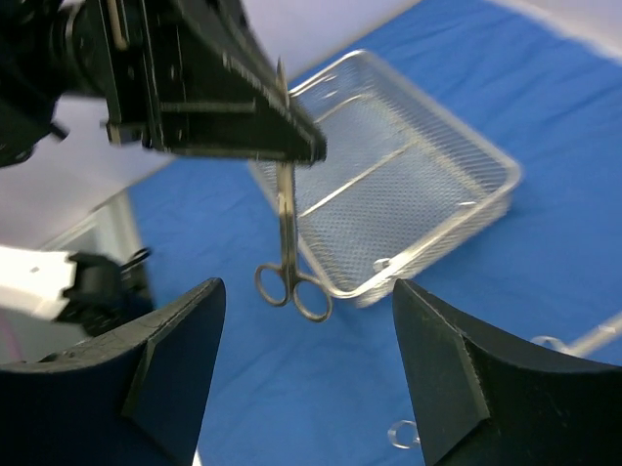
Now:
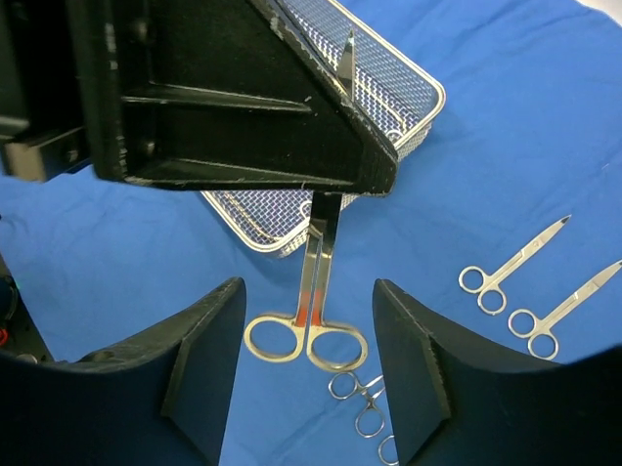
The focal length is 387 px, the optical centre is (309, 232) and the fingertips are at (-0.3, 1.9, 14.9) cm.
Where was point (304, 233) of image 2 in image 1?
[384, 284]
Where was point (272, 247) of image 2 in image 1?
[351, 294]
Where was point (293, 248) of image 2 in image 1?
[375, 299]
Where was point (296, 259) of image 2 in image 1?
[381, 313]
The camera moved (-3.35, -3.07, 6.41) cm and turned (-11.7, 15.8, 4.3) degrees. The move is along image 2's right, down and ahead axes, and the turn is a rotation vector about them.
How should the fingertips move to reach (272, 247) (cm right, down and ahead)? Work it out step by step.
In image 1: (351, 294)
Lens distortion: small
With the camera's turn undone = (351, 294) rotated by (11.7, -15.8, -4.3) degrees = (245, 215)
Shift in y = 215 − 247 = -32 px
Pixels from centre = 215 − 232 = -17 px
Depth = (focal length × move down − pixels from centre × move ahead) ÷ shift = (387 × (-3.07) − (-17) × 6.41) ÷ (-32) = (-1188.09 − (-108.97)) ÷ (-32) = -1079.12 ÷ (-32) = 33.7 cm
Right of the camera = (x − centre x) × depth ÷ focal length = (272 − 309) × 33.7 ÷ 387 = -3.2 cm
Down from the camera = (y − centre y) × depth ÷ focal length = (247 − 232) × 33.7 ÷ 387 = 1.3 cm
From the fingertips = (right, down, depth) − fingertips = (-3.2, 1.3, 33.7) − (-0.3, 1.9, 14.9) = (-2.9, -0.6, 18.8) cm
Between the fingers? no
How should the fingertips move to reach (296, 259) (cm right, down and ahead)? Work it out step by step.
In image 1: (381, 313)
Lens distortion: small
With the camera's turn undone = (381, 313) rotated by (11.7, -15.8, -4.3) degrees = (275, 230)
Shift in y = 230 − 259 = -29 px
Pixels from centre = 230 − 232 = -2 px
Depth = (focal length × move down − pixels from centre × move ahead) ÷ shift = (387 × (-3.07) − (-2) × 6.41) ÷ (-29) = (-1188.09 − (-12.82)) ÷ (-29) = -1175.27 ÷ (-29) = 40.5 cm
Right of the camera = (x − centre x) × depth ÷ focal length = (296 − 309) × 40.5 ÷ 387 = -1.4 cm
Down from the camera = (y − centre y) × depth ÷ focal length = (259 − 232) × 40.5 ÷ 387 = 2.8 cm
From the fingertips = (right, down, depth) − fingertips = (-1.4, 2.8, 40.5) − (-0.3, 1.9, 14.9) = (-1.1, 0.9, 25.6) cm
Between the fingers? no
